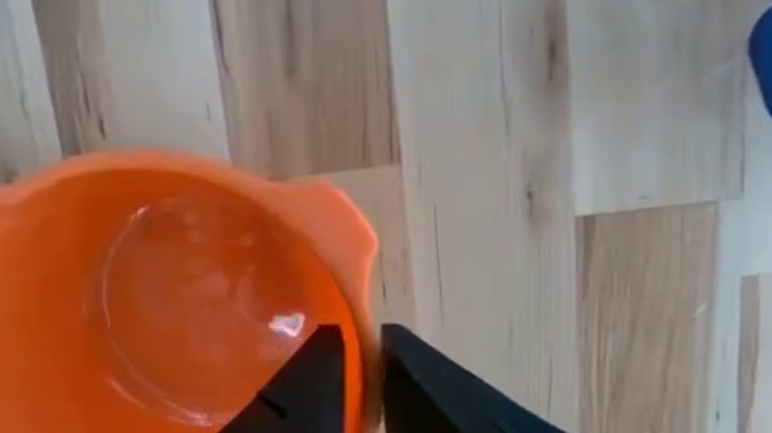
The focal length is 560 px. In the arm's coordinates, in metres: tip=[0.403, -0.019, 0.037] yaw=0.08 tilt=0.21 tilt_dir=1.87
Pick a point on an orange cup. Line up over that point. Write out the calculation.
Orange cup: pixel (143, 275)
Going straight down, the gripper lands at: (361, 298)
Gap right in the picture ~ -0.057 m
Gap up in the picture ~ 0.008 m
Picture right, in the arm's axes = (cos(yaw), sin(yaw)) = (cos(0.08), sin(0.08)) = (0.997, 0.080)
Picture up, in the arm's axes = (-sin(yaw), cos(yaw)) = (-0.080, 0.997)
Move = gap right * picture right + gap up * picture up = -0.057 * (0.997, 0.080) + 0.008 * (-0.080, 0.997) = (-0.057, 0.003) m
New position = tip + move = (0.403, -0.019) + (-0.057, 0.003) = (0.346, -0.016) m
Distance to move = sqrt((-0.057)**2 + 0.003**2) = 0.057 m
Lined up before the move (within 0.02 m)? 0.057 >= 0.02, so no
